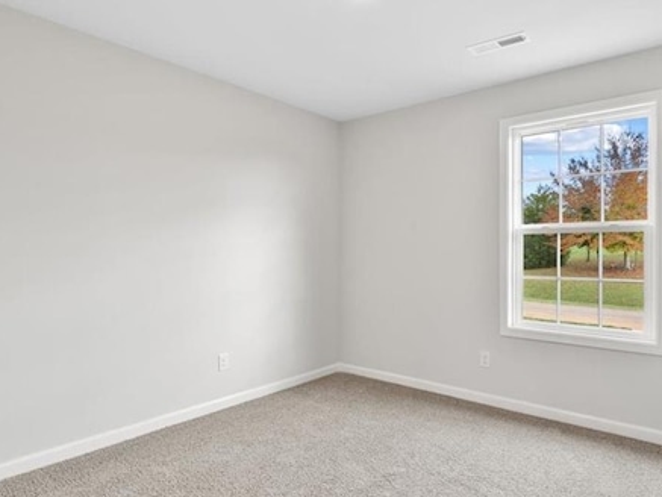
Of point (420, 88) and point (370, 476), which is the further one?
point (420, 88)

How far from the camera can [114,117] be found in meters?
2.92

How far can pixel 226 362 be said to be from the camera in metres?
3.54

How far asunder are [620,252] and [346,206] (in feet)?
7.68

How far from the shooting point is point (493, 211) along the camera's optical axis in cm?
362

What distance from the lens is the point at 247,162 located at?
3745mm

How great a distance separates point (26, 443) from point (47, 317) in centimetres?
67

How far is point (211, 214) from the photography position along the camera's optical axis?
11.4 feet

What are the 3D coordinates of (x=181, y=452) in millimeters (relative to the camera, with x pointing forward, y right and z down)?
(2733, -880, 1197)

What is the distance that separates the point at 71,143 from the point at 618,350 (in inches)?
141

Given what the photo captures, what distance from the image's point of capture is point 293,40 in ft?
9.41

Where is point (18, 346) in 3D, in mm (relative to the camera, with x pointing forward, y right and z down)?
(2486, -1654, 519)

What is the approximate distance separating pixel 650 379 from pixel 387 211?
2.31m

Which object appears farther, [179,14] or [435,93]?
[435,93]

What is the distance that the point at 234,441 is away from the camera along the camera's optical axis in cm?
289

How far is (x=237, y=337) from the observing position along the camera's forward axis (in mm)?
3637

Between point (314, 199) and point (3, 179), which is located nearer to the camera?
point (3, 179)

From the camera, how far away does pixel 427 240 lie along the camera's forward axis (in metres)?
3.98

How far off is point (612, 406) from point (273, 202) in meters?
2.87

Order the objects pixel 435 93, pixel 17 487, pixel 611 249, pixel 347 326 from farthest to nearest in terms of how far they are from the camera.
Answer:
1. pixel 347 326
2. pixel 435 93
3. pixel 611 249
4. pixel 17 487

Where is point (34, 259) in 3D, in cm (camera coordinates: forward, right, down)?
(255, -161, 6)

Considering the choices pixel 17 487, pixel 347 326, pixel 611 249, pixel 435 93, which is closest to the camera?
pixel 17 487

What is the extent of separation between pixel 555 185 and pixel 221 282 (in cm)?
255
